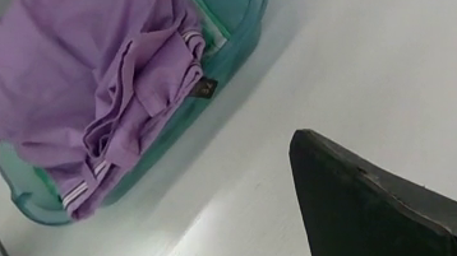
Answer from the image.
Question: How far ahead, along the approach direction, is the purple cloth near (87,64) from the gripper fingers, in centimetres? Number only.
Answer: 28.1

